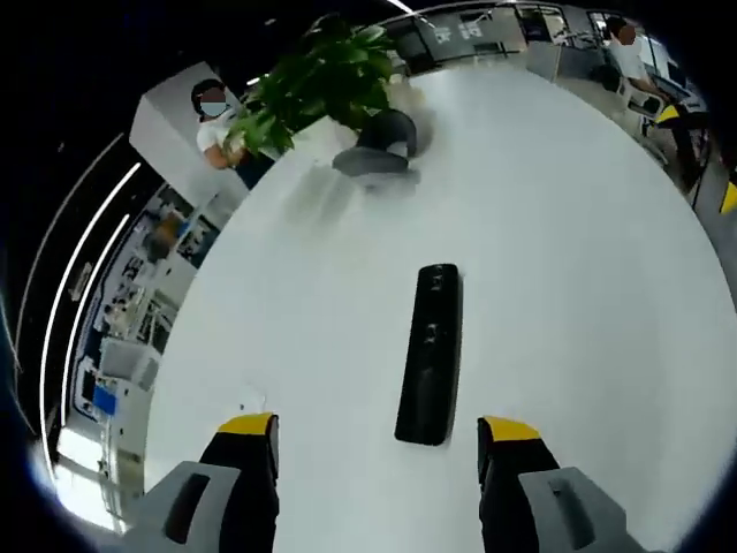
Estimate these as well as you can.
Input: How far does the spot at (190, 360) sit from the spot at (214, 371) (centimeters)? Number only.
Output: 15.0
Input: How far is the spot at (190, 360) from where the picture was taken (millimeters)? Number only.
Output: 395
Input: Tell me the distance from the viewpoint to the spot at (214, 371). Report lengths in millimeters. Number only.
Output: 326
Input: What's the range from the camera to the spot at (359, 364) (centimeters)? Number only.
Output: 21.8
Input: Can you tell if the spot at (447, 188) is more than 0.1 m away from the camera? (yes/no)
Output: yes
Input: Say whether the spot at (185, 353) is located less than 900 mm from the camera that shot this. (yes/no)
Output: yes
